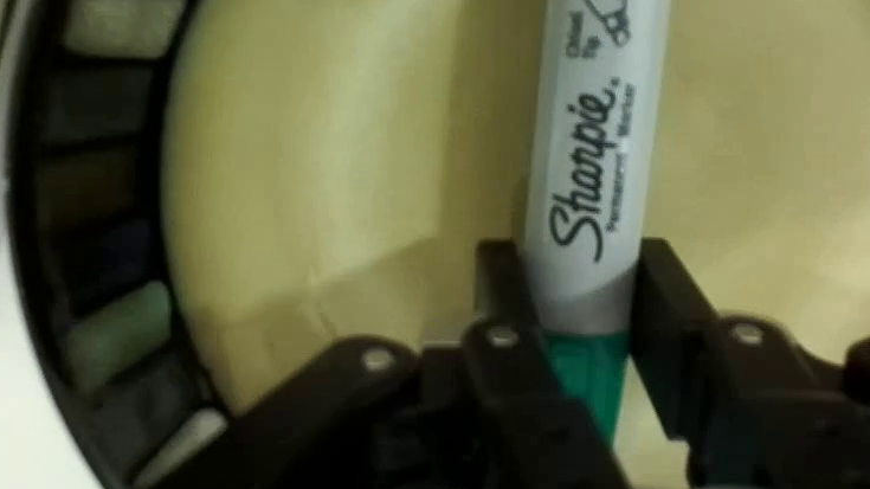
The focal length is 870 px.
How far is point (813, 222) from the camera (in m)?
0.170
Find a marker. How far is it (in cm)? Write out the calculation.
Position in the image: (601, 82)
Endpoints: (534, 128), (653, 141)
Size in the image = √((653 − 534)² + (141 − 128)²) = 120 px
Real size ≈ 2.0 cm
Depth = focal length × real size / size in the image = 870 × 2.0 / 120 = 14.5 cm
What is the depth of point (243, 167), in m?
0.153
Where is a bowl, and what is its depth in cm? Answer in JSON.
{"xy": [772, 127], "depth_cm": 16.4}
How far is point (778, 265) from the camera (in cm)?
17.4
